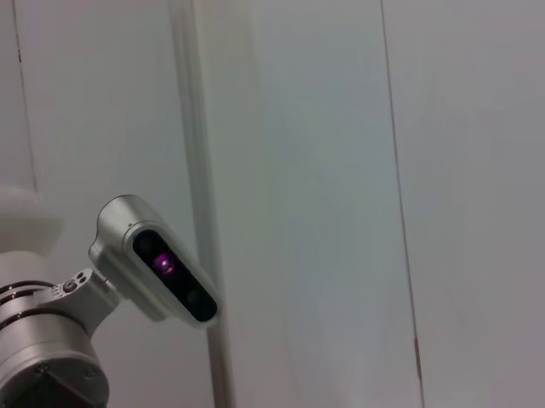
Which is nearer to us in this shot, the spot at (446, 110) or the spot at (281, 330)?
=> the spot at (446, 110)
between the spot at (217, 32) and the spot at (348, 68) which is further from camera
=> the spot at (217, 32)
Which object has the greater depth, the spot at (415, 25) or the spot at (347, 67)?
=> the spot at (347, 67)
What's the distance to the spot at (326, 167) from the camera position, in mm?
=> 714 millimeters
